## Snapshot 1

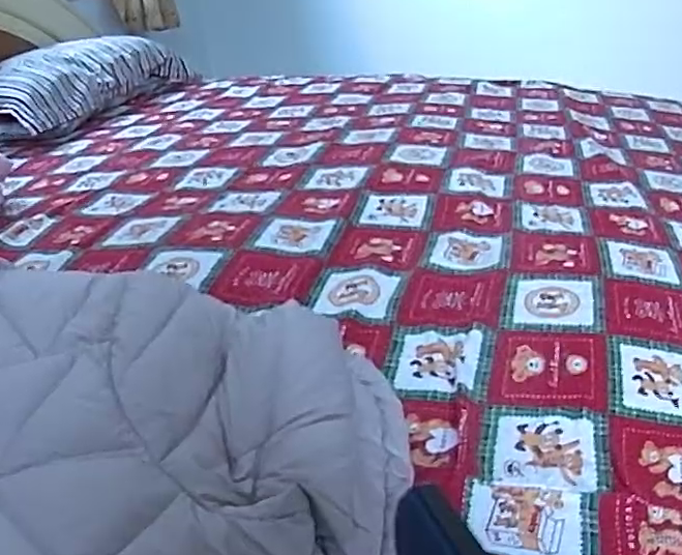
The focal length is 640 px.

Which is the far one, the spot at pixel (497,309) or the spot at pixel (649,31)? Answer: the spot at pixel (649,31)
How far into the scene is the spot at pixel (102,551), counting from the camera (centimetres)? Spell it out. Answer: twenty-one centimetres
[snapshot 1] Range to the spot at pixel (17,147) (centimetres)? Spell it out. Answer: one hundred eighteen centimetres
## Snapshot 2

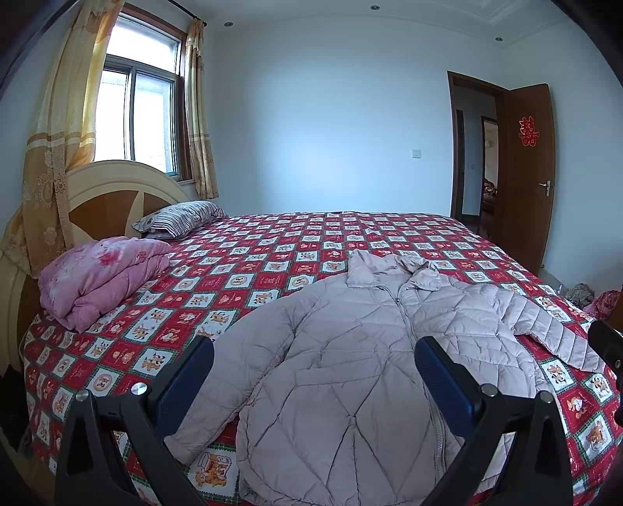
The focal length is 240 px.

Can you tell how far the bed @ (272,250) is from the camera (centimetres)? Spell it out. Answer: ninety-six centimetres
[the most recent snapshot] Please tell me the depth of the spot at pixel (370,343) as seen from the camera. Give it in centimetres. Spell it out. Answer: thirty-eight centimetres
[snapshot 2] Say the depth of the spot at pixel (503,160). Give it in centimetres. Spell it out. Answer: one hundred ninety-nine centimetres
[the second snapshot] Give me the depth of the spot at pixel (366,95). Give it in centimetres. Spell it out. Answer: one hundred eighty-eight centimetres
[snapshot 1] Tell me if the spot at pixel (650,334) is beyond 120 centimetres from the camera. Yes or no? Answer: no
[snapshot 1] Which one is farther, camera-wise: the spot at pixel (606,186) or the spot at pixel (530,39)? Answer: the spot at pixel (530,39)
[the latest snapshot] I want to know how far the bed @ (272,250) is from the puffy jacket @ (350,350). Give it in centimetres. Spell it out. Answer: sixty-six centimetres
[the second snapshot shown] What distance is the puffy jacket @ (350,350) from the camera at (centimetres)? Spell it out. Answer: thirty-seven centimetres
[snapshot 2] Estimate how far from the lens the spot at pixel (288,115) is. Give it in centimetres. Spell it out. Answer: two hundred three centimetres
